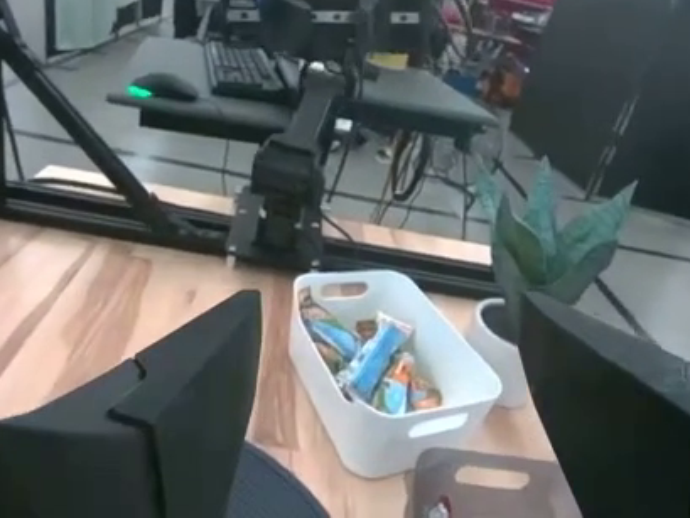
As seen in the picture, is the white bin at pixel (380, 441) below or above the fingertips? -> below
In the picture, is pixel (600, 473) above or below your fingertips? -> below
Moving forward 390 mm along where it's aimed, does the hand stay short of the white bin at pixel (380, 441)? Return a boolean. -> false
